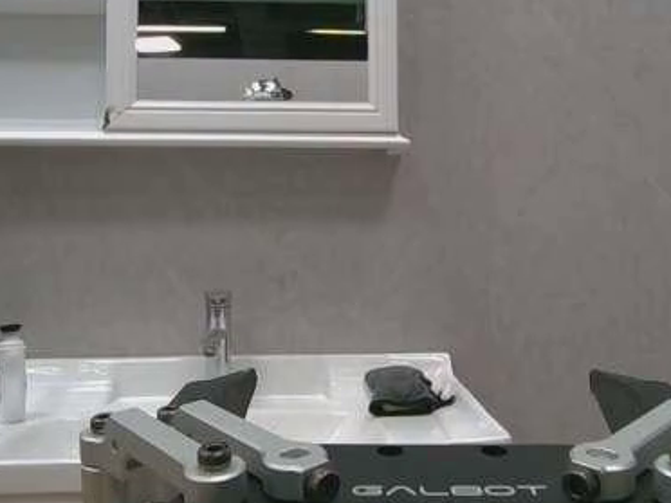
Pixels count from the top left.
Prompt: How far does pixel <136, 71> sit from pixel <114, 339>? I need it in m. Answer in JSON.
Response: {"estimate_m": 0.47}

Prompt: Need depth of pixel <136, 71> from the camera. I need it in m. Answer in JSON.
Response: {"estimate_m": 1.16}

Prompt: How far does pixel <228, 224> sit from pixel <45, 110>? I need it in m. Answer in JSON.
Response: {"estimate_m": 0.37}

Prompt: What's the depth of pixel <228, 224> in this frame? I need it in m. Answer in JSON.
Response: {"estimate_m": 1.27}

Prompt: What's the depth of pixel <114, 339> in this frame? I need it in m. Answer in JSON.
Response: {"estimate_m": 1.27}

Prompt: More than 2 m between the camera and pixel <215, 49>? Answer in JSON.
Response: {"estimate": false}

